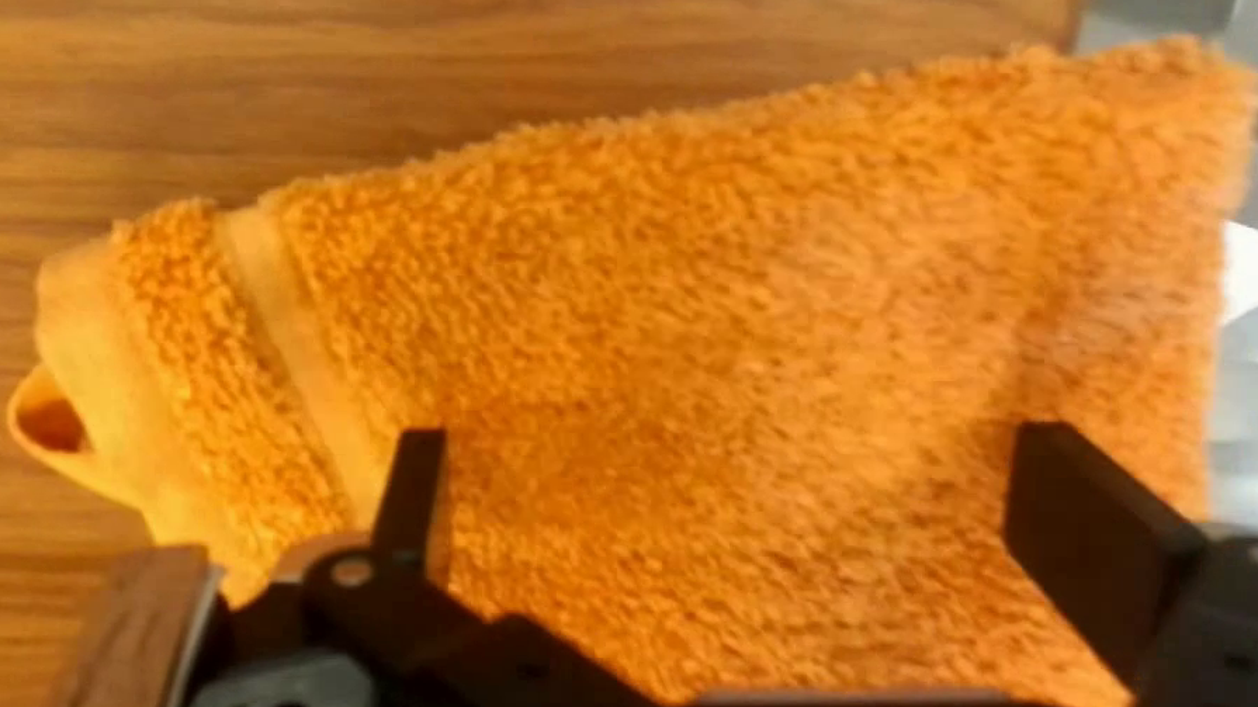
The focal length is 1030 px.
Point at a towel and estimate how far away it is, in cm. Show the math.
Position in the image: (727, 314)
Opposite edges: (36, 329), (1207, 382)
Size in pixels = sqrt((1207 - 36)**2 + (382 - 329)**2) = 1172 px
Physical size ~ 18.2 cm
Depth = focal length * physical size / size in pixels = 1030 * 18.2 / 1172 = 16.0 cm
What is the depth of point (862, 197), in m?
0.152
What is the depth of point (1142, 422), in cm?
16.0
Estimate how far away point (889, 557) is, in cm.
16.8
